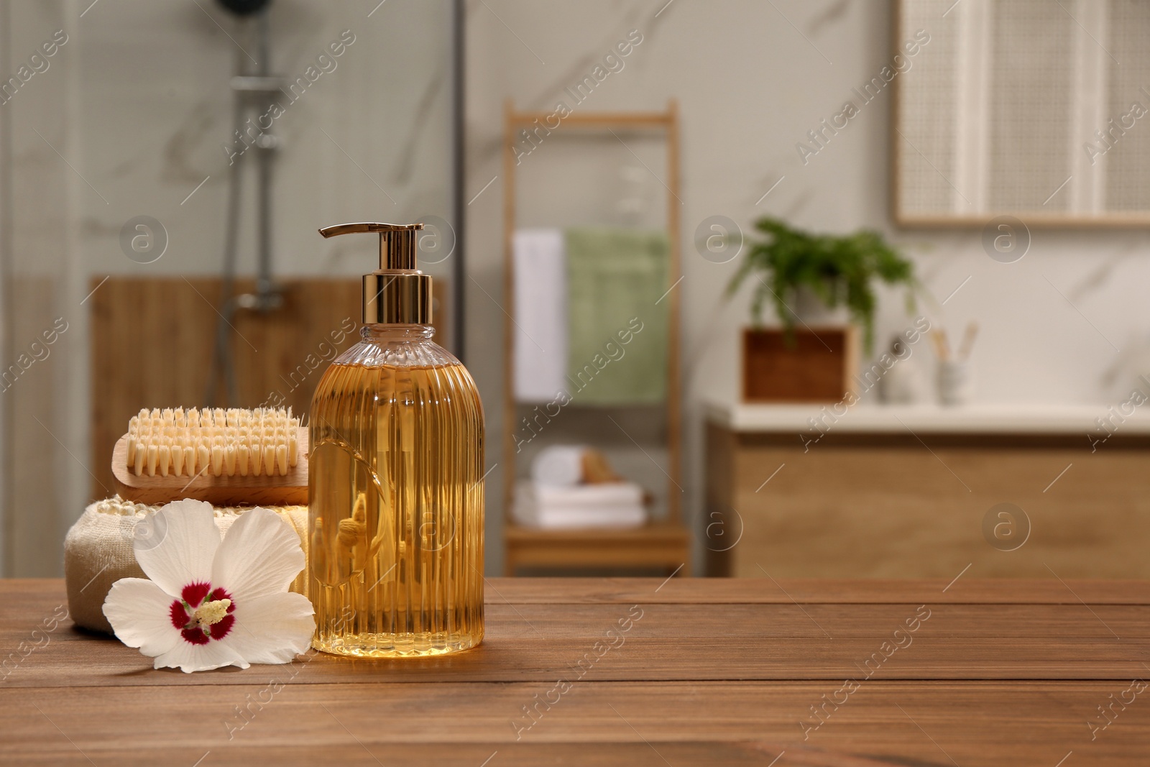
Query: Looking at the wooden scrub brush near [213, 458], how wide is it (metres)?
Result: 0.044
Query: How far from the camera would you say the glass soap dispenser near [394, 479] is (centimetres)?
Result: 62.3
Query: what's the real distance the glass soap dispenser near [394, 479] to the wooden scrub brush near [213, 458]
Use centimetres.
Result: 9.3
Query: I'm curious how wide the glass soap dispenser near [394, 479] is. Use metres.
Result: 0.078
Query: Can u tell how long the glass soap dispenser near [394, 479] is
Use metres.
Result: 0.192
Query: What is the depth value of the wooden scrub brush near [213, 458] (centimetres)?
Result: 65.0
